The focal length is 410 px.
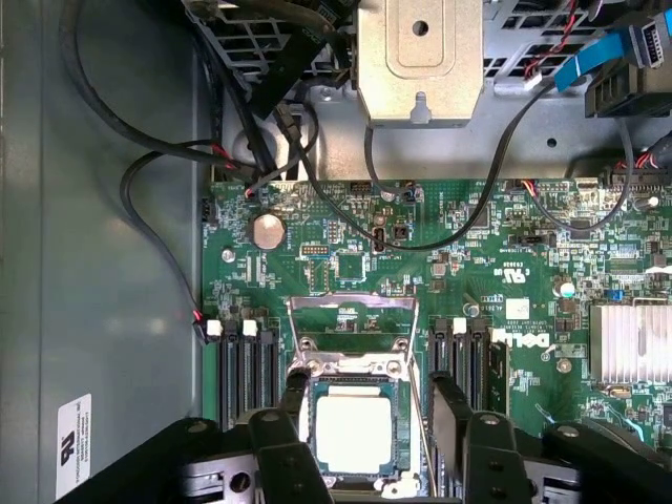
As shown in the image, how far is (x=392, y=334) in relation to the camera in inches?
9.59

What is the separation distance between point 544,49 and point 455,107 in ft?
0.317

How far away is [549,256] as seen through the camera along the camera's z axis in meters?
0.239

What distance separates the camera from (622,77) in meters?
0.168

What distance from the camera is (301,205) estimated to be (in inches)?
9.73

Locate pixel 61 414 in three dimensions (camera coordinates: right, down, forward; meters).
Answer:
(-0.090, 0.052, 0.134)

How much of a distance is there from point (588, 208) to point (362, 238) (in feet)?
0.434

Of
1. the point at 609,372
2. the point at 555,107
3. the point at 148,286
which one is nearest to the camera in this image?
the point at 148,286

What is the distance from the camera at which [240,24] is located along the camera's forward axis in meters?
0.190

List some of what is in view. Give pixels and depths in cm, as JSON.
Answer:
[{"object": "cpu", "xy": [355, 433], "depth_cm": 23.6}]

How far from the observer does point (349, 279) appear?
245 millimetres

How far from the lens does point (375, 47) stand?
161 millimetres

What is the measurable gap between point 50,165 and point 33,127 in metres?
0.012

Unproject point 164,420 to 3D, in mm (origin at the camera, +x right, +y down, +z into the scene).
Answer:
(-86, 82, 206)

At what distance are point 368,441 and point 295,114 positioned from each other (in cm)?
20.1

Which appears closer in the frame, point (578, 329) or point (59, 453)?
point (59, 453)

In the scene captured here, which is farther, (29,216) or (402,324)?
(402,324)

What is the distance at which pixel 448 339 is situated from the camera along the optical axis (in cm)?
23.6
